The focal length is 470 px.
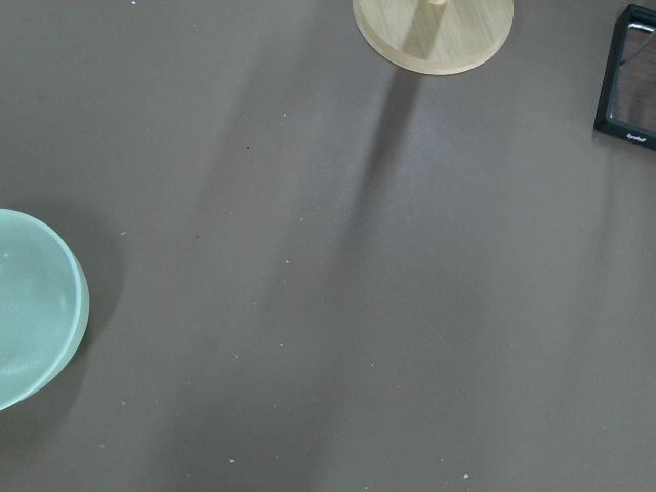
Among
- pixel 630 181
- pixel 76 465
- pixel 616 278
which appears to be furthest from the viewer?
pixel 630 181

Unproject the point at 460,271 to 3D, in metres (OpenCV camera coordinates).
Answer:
(0.105, 0.021, 0.378)

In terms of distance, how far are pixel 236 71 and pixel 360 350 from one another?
10.41 inches

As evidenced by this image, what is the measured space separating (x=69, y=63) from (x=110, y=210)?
0.147 metres

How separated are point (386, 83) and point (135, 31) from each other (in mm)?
232

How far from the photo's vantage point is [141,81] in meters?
0.414

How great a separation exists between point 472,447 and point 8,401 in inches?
12.29

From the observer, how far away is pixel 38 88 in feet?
1.340

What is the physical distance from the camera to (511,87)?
0.428 metres

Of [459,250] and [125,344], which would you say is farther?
[459,250]

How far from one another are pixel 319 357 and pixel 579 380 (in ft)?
0.649

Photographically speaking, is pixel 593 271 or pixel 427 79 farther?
pixel 427 79

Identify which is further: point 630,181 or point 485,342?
point 630,181

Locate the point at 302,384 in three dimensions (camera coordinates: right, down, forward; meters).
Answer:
(-0.019, 0.104, 0.349)

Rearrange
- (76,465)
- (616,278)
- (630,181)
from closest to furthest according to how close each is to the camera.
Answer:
1. (76,465)
2. (616,278)
3. (630,181)

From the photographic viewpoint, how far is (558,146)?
41.3 cm

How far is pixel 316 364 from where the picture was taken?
0.354 meters

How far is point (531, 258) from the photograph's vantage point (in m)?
0.383

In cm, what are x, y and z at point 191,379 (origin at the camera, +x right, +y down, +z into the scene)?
(-10.1, 9.9, 34.7)

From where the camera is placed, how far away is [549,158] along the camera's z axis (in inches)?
16.12

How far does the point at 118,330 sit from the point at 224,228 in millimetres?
110

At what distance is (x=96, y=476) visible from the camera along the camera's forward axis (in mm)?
327

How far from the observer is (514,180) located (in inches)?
15.83
